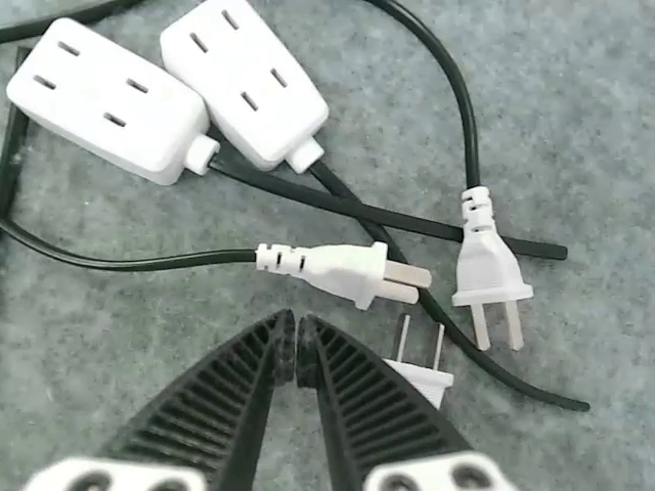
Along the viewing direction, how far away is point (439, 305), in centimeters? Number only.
16

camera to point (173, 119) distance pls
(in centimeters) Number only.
14

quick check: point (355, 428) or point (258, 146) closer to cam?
point (355, 428)

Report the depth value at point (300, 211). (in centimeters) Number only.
16

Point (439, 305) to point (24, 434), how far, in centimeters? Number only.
13

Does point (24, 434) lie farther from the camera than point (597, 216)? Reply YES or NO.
NO

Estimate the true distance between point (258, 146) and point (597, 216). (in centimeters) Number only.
13

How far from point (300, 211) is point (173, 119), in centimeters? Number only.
5

